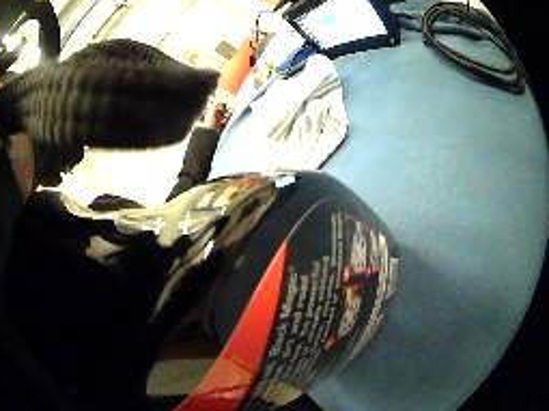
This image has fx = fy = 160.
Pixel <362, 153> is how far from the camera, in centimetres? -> around 13.0 cm
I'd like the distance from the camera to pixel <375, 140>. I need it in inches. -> around 4.8 in
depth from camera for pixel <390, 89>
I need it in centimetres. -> around 11.6 cm
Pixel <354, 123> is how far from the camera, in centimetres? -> around 14.3 cm
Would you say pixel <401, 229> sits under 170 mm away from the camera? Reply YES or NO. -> YES
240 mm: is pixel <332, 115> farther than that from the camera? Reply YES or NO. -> NO
